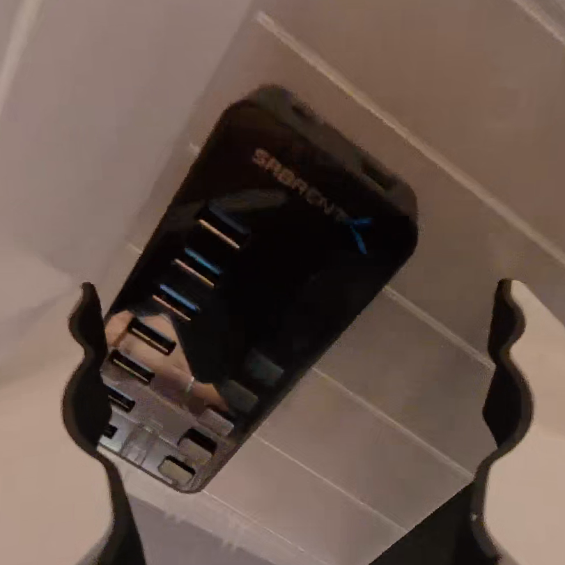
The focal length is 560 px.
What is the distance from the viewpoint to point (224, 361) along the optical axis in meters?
0.14

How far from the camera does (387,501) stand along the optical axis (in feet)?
0.60

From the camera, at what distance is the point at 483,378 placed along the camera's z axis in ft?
0.53

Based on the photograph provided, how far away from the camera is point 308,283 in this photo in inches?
5.04

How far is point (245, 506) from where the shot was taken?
0.20 metres
